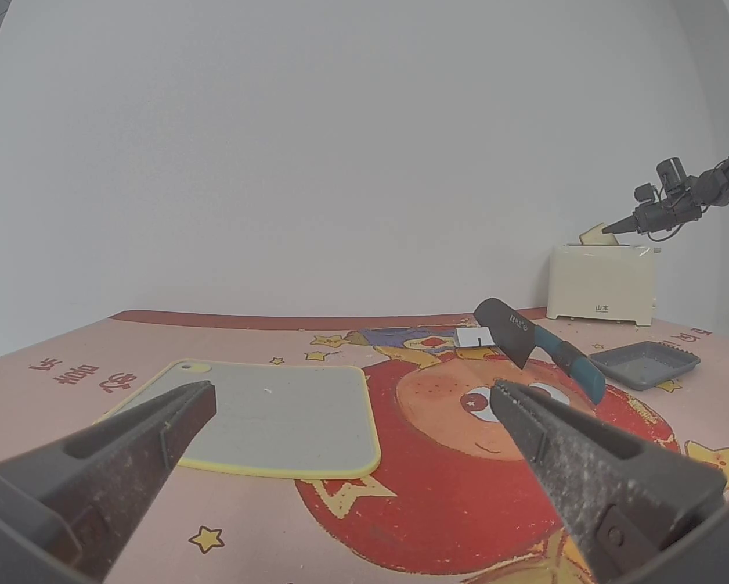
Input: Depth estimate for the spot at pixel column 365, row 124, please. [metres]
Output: Around 0.602 m.
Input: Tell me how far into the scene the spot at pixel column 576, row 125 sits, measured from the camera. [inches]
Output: 25.4 in from the camera.
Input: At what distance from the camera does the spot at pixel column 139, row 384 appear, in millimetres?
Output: Roughly 306 mm from the viewpoint.
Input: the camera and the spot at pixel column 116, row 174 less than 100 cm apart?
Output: yes
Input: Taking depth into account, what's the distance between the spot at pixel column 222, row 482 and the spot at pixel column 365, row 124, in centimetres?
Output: roughly 66.1 cm
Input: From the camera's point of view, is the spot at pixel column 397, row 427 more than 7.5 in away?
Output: yes
